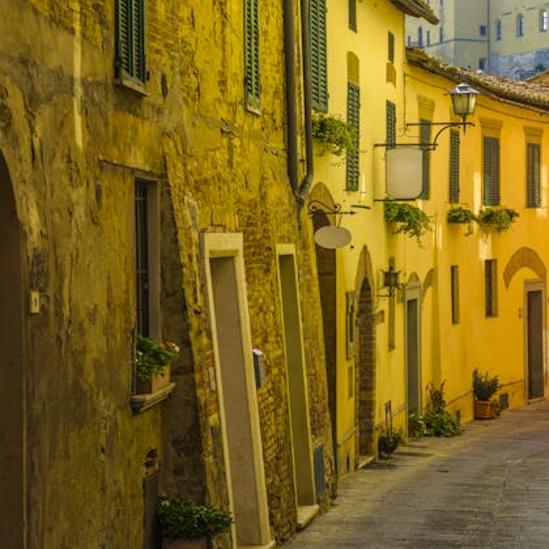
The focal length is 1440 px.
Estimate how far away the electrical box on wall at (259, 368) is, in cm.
1268.8
